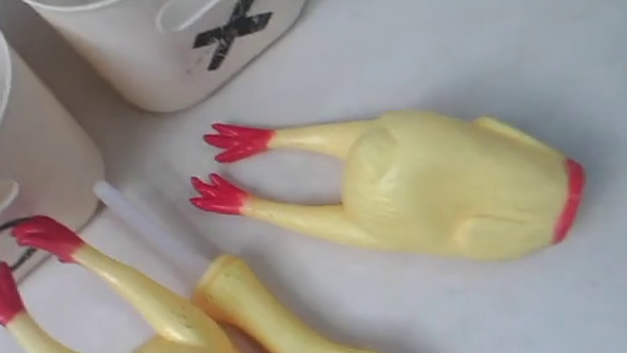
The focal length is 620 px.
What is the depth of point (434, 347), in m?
0.371
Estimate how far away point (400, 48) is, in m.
0.424
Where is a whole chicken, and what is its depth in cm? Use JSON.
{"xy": [436, 184], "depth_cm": 32.9}
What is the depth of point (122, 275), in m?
0.348
